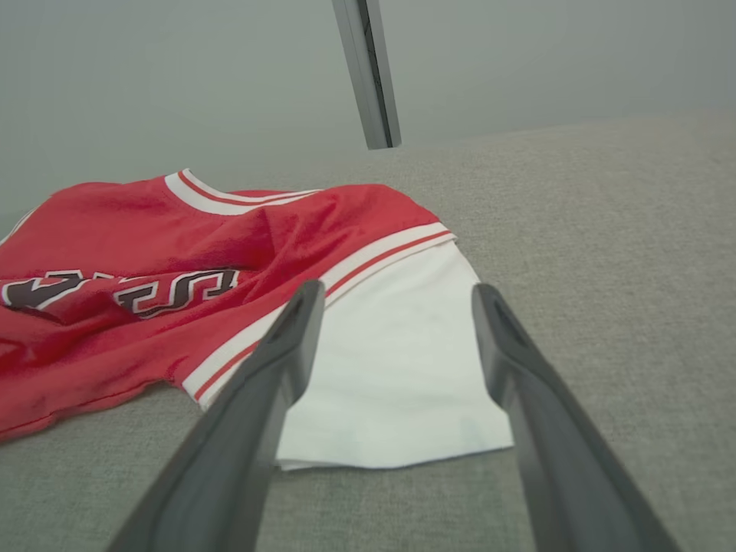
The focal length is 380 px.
Is the point at (x=103, y=327) out past 13 cm from the camera?
A. Yes
B. No
-> A. Yes
is the point at (x=326, y=186) closer than 15 cm to the camera
A. No
B. Yes
-> A. No
What is the distance between the camera and the point at (x=223, y=162)?
A. 17.9 cm
B. 36.3 cm
C. 73.9 cm
-> C. 73.9 cm
Guess how far the point at (x=712, y=472) is from the lens.
A. 47.3 cm
B. 23.0 cm
C. 11.2 cm
-> C. 11.2 cm
Camera-to-point at (x=101, y=84) range?
A. 44.0 cm
B. 67.8 cm
-> B. 67.8 cm
What's the distance from my viewpoint to the point at (x=24, y=232)?
A. 112.7 cm
B. 25.8 cm
C. 53.9 cm
-> B. 25.8 cm
